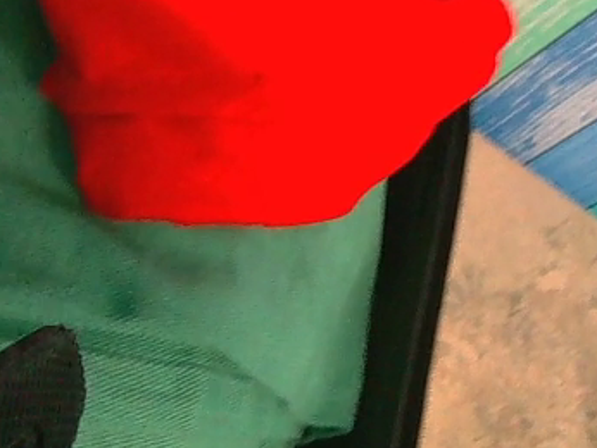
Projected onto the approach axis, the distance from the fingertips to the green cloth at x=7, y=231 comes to 3in.
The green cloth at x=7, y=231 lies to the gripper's left.
